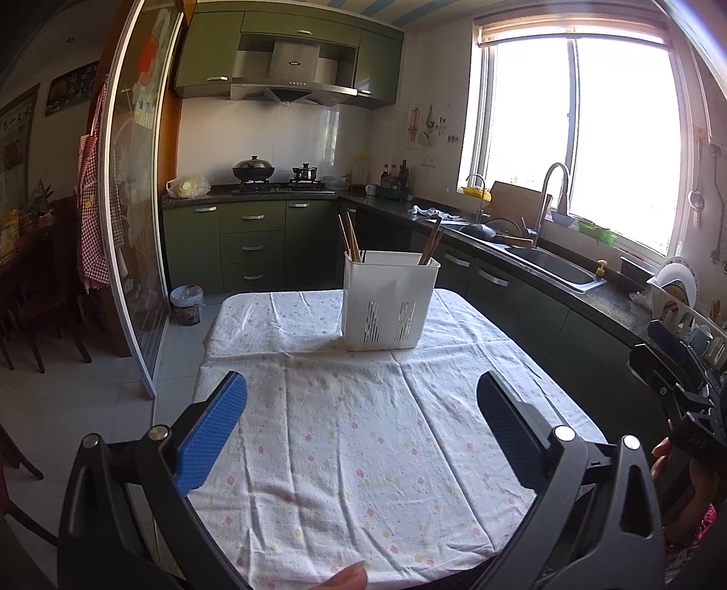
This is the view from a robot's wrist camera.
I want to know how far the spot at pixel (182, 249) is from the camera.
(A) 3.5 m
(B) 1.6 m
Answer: B
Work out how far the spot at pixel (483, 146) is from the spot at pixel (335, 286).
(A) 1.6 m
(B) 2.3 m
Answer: A
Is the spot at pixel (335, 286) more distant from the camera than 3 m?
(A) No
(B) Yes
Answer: A
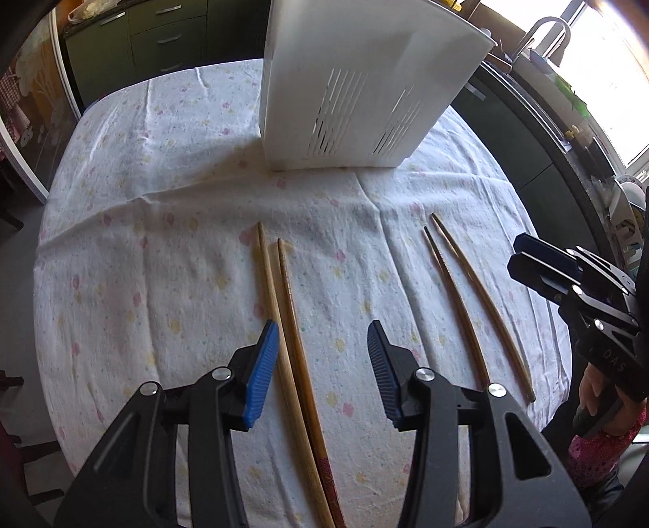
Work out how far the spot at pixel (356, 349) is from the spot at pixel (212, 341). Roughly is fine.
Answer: 0.1 m
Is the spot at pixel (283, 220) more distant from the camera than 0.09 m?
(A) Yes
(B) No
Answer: A
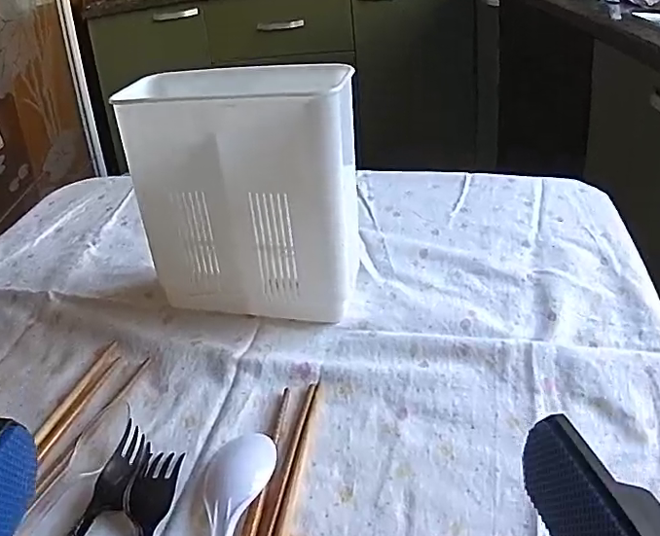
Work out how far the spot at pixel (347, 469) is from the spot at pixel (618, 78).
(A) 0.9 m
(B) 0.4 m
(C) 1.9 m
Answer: A
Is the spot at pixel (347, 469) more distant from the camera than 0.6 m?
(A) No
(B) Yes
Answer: A
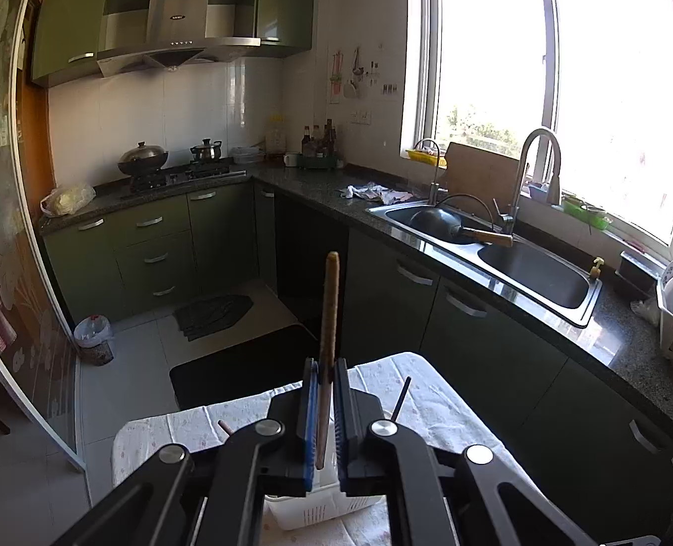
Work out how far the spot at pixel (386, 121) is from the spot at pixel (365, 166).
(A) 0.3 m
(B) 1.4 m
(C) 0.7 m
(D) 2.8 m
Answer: A
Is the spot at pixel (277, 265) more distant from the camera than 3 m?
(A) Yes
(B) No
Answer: B
